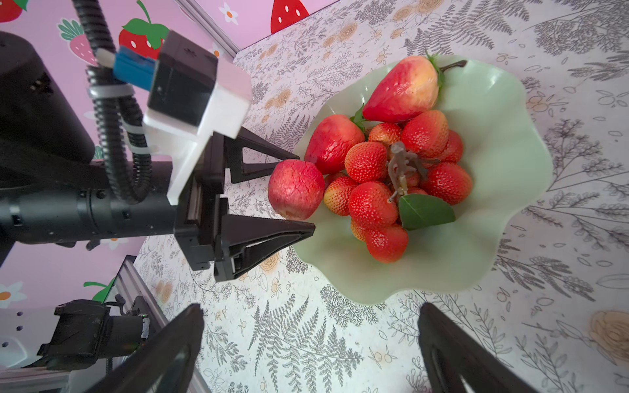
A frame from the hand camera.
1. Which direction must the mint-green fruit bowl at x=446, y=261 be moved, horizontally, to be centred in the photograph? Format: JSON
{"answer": "left"}
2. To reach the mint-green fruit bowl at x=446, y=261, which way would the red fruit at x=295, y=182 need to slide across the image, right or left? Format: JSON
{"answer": "right"}
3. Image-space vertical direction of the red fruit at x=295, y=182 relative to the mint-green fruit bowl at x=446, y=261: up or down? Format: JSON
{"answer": "up"}
